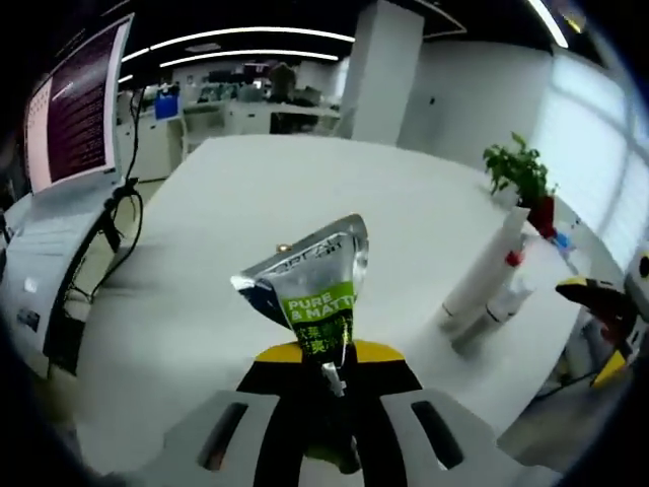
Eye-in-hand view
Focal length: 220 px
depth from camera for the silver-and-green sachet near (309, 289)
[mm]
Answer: The depth is 120 millimeters.
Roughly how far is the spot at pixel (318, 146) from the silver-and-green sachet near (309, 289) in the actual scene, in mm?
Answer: It's about 843 millimeters.
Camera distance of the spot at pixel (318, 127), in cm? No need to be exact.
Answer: The camera is 274 centimeters from the spot at pixel (318, 127).
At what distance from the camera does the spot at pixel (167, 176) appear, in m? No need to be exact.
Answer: Looks like 1.88 meters.
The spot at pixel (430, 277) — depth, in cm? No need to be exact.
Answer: I'd estimate 33 centimeters.
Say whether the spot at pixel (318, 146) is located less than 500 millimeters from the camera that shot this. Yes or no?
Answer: No
